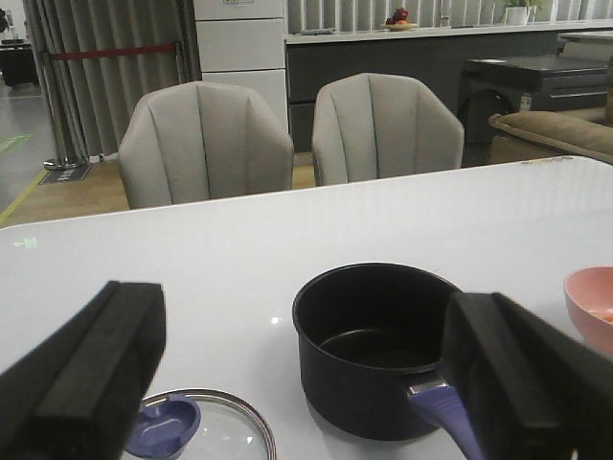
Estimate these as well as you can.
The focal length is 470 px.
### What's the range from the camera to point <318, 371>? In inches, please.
15.8 in

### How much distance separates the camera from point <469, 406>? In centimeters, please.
9.9 cm

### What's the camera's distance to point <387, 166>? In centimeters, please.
143.1 cm

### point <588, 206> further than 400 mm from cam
yes

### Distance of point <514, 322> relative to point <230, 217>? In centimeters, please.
77.8 cm

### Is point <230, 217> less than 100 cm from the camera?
yes

